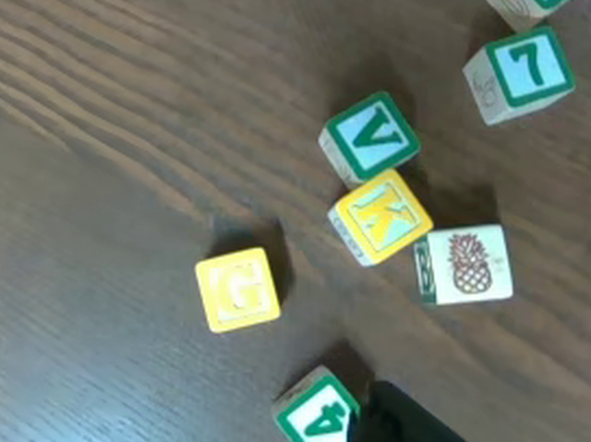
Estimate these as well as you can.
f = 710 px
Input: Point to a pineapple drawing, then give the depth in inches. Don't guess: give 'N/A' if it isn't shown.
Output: x=463, y=264, 12 inches
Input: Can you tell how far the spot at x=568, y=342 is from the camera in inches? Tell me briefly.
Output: In this image, the depth of the spot at x=568, y=342 is roughly 13 inches.
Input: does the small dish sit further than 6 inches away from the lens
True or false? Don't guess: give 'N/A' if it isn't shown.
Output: N/A
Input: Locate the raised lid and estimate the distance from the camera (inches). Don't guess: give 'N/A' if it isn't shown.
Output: N/A
